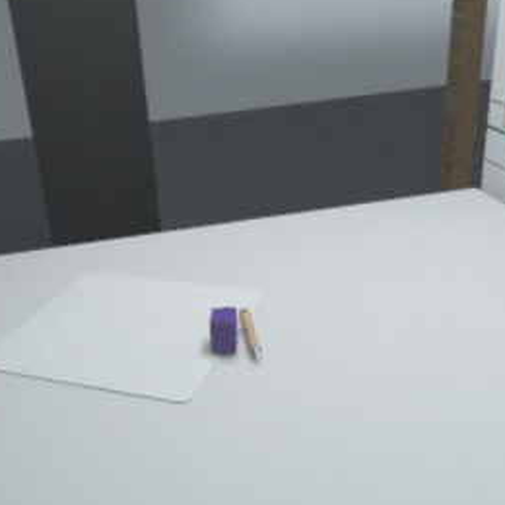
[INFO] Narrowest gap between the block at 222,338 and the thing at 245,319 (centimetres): 0.8
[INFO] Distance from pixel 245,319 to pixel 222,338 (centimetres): 6.2
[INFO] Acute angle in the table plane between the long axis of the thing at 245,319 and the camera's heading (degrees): 8
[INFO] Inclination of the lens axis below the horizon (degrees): 23
